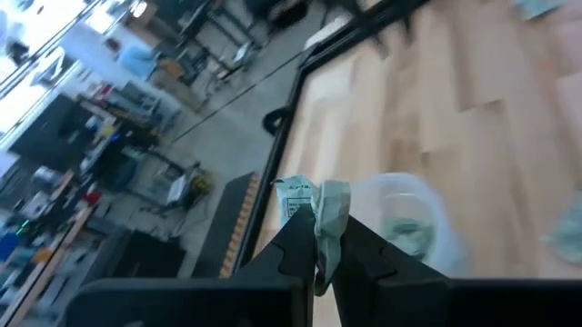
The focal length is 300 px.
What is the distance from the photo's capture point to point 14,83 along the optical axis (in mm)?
3675

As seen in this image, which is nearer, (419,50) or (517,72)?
(517,72)

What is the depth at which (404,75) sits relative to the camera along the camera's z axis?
0.44 m

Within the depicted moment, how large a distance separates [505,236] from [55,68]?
5.07 meters

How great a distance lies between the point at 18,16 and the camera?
3584mm

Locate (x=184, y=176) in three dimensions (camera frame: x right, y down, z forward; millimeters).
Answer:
(-1206, 115, 3243)

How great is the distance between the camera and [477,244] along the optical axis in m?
0.25

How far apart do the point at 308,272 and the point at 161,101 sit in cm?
495.4

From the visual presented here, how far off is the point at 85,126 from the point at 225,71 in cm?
206.2

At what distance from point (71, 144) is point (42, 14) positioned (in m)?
2.26

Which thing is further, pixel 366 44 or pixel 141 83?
pixel 141 83

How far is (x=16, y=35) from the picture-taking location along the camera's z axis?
3.61 m

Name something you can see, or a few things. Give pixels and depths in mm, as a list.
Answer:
- cup (409, 218): 273 mm

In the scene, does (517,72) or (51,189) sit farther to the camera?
(51,189)

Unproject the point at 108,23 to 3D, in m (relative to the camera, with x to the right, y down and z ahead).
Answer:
(-2.540, -1.968, 4.002)

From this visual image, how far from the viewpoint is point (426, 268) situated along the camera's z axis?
6.2cm

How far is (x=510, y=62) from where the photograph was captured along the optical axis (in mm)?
323

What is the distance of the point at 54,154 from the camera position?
2612 mm
